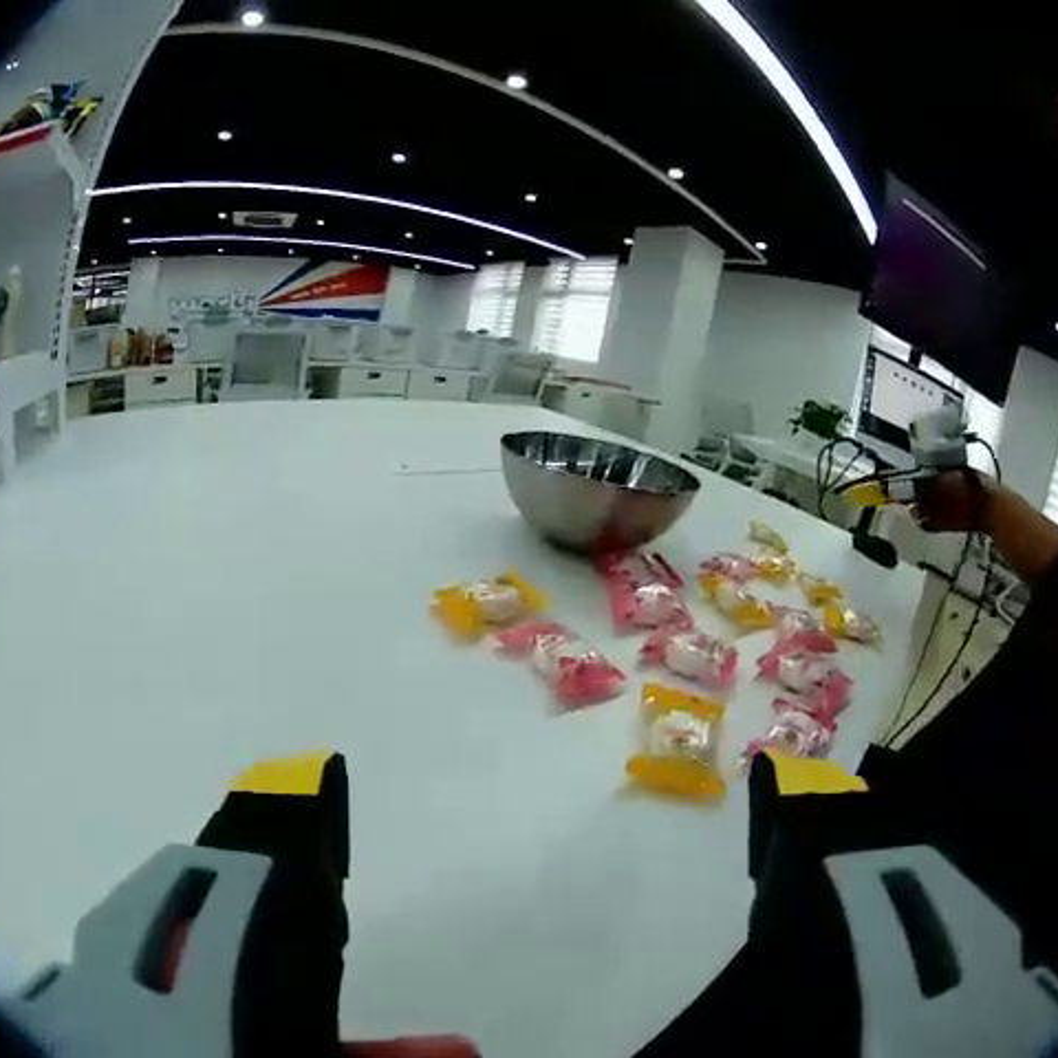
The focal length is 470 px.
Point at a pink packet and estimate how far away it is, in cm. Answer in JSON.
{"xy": [583, 677], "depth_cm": 25.5}
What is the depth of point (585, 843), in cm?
16.7
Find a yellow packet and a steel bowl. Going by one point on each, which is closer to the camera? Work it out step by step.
Yellow packet: pixel (675, 761), depth ≈ 20.2 cm
Steel bowl: pixel (596, 497), depth ≈ 36.8 cm
Compare the depths: 20.2 < 36.8
Answer: yellow packet
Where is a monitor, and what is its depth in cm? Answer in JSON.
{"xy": [900, 391], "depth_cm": 83.9}
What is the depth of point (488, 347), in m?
2.690
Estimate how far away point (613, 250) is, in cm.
502.4
